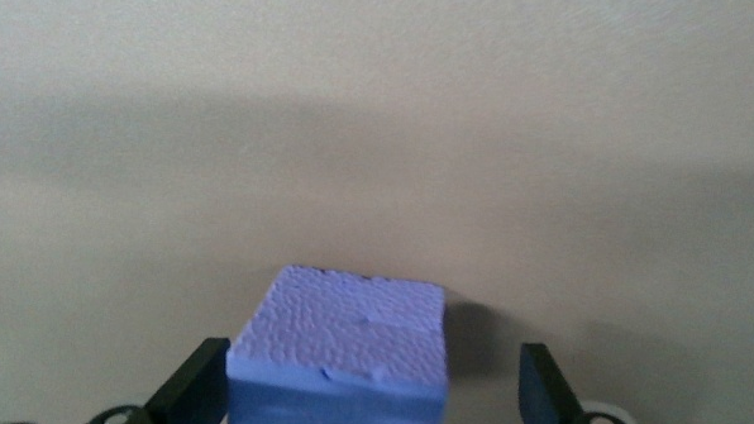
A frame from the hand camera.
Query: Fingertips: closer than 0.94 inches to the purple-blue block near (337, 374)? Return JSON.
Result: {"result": false}
